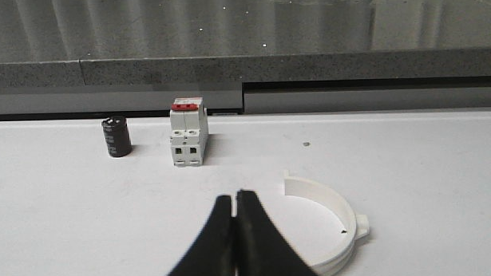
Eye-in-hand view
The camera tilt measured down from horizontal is 30 degrees.
